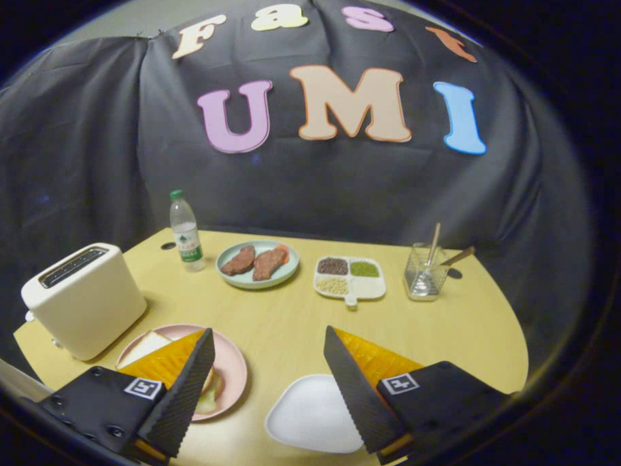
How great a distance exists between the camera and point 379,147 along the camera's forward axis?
605mm

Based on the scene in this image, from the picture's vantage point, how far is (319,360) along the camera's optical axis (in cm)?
30.1

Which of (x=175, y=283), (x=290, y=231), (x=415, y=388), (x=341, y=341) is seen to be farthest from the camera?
(x=290, y=231)

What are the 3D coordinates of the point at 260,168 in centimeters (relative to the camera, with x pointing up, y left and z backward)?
(25.1, 16.2, -70.8)

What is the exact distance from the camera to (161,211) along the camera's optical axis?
0.846 m

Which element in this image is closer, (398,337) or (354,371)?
(354,371)

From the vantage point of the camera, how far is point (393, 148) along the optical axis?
598mm

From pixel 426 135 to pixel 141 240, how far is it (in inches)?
48.63

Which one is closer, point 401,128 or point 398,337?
point 398,337

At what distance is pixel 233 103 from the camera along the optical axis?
0.609 metres

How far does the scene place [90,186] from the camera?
1.713 ft

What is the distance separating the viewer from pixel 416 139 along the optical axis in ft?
1.865

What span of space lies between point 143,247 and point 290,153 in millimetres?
628

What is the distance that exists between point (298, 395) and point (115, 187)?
3.355 ft

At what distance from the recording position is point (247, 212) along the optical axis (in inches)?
31.34

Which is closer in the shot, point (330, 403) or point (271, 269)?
point (330, 403)

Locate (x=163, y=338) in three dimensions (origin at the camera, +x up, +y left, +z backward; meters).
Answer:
(-0.195, 0.229, -0.261)

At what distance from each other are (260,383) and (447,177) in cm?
76.1

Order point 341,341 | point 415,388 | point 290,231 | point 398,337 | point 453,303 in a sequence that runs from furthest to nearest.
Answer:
point 290,231 → point 453,303 → point 398,337 → point 341,341 → point 415,388

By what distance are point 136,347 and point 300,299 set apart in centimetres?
33.8

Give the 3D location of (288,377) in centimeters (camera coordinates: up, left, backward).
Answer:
(-24.4, 2.3, -26.4)

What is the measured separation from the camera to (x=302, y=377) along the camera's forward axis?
0.863 ft

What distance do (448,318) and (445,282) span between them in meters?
0.135
